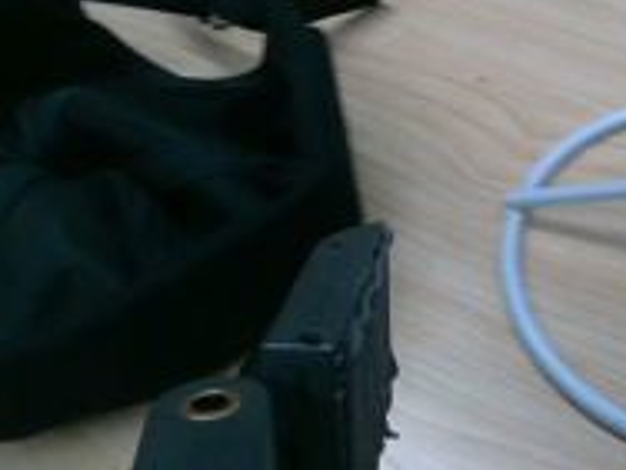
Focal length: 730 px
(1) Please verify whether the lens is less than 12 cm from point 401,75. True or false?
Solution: False
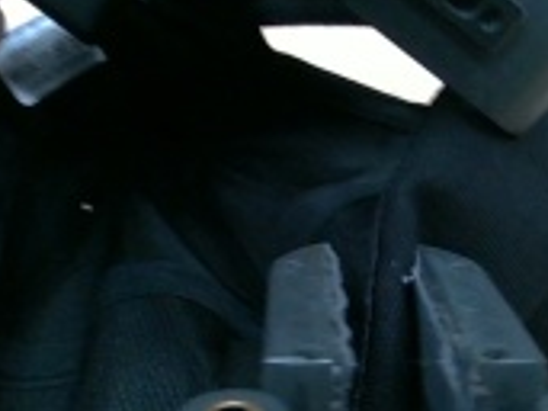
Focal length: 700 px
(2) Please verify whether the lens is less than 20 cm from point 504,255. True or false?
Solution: True
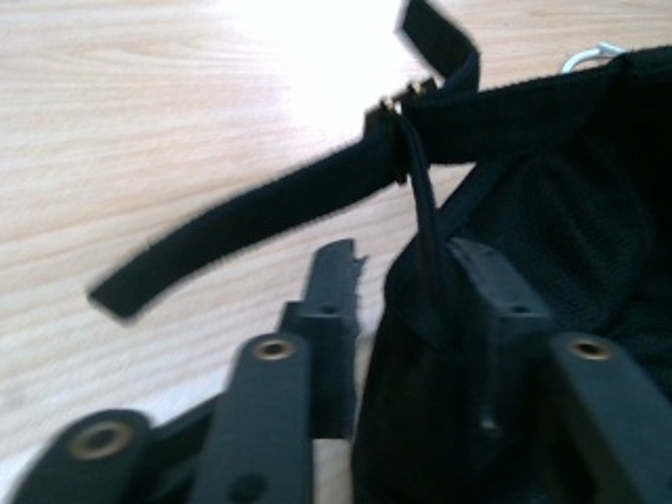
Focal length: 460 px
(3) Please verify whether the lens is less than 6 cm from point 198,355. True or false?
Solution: False
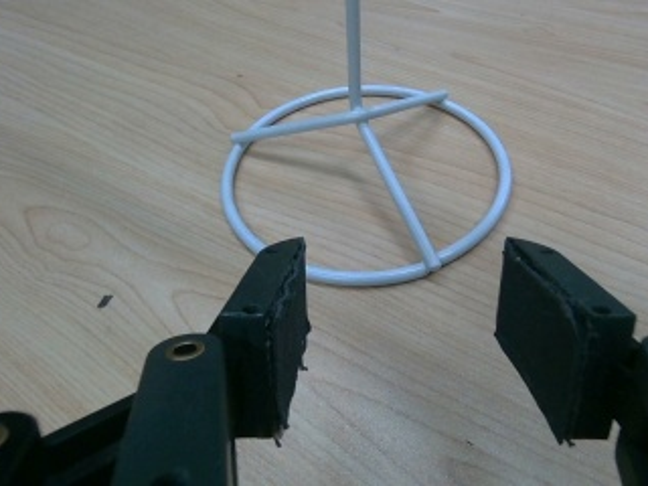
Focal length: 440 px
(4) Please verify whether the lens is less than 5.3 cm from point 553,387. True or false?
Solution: False
